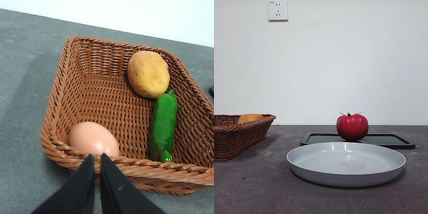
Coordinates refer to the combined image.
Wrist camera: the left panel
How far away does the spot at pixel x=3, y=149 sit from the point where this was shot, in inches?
10.5 in
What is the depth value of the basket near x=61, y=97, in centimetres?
26.1 cm
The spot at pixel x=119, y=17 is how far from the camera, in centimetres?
68.5 cm
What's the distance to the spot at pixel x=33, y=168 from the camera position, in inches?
10.0 in
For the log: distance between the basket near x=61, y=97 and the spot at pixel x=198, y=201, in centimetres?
18.1 cm
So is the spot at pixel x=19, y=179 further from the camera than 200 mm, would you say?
Yes
